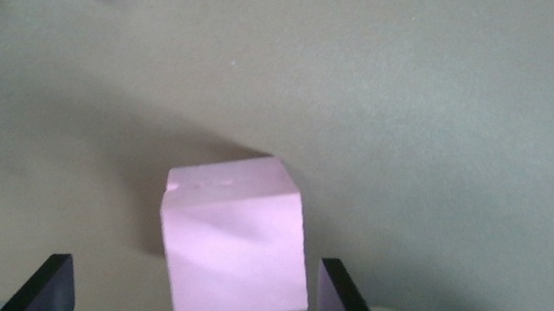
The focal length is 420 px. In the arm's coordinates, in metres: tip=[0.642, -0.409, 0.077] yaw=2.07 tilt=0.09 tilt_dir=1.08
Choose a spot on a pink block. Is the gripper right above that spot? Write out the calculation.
Pink block: pixel (236, 252)
Spot straight below the gripper: (197, 253)
Gap right in the image ≈ 0.017 m
Gap up in the image ≈ 0.000 m
Image right, in the arm's axes = (cos(yaw), sin(yaw)) = (cos(2.07), sin(2.07)) = (-0.479, 0.878)
Image up, in the arm's axes = (-sin(yaw), cos(yaw)) = (-0.878, -0.479)
Move = gap right × image right + gap up × image up = 0.017 × (-0.479, 0.878) + 0.000 × (-0.878, -0.479) = (-0.008, 0.015) m
Target = tip + move = (0.642, -0.409) + (-0.008, 0.015) = (0.634, -0.394) m
Length of the move = √((-0.008)² + 0.015²) = 0.017 m
Lined up (within 0.02 m)? 0.017 < 0.02, so yes
